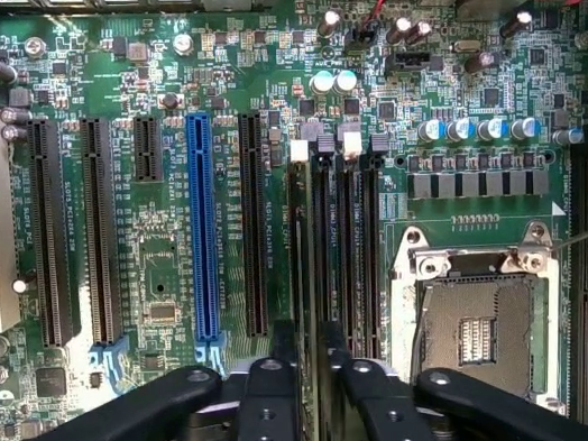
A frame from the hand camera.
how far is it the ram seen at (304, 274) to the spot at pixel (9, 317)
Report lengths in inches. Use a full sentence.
The spot at pixel (9, 317) lies at a distance from the ram seen at (304, 274) of about 4.7 inches.
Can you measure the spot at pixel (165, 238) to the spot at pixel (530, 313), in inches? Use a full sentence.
The segment joining the spot at pixel (165, 238) and the spot at pixel (530, 313) has a length of 6.4 inches.
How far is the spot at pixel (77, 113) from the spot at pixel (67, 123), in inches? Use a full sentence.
Taking depth into account, the spot at pixel (77, 113) and the spot at pixel (67, 123) are 0.2 inches apart.
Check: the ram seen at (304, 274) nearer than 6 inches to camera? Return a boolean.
false
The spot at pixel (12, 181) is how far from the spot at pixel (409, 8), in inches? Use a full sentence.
The actual distance between the spot at pixel (409, 8) and the spot at pixel (12, 181) is close to 7.0 inches.
